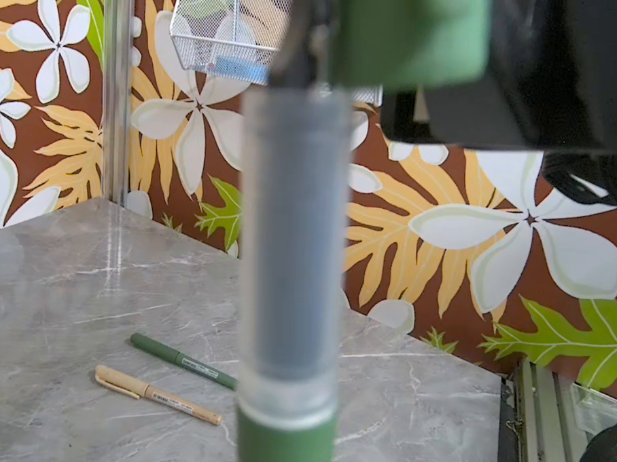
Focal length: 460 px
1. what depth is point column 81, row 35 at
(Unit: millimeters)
Point column 81, row 35 sits about 694 mm away.
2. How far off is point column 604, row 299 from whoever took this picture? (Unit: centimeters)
Its depth is about 60.9 cm.
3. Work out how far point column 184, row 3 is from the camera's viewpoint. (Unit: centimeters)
The camera is 57.4 cm from point column 184, row 3.
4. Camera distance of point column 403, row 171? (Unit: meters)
I'd say 0.656 m.
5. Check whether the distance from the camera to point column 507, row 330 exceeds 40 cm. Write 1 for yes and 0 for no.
1
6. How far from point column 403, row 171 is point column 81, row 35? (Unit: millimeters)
Somewhere around 510 mm.
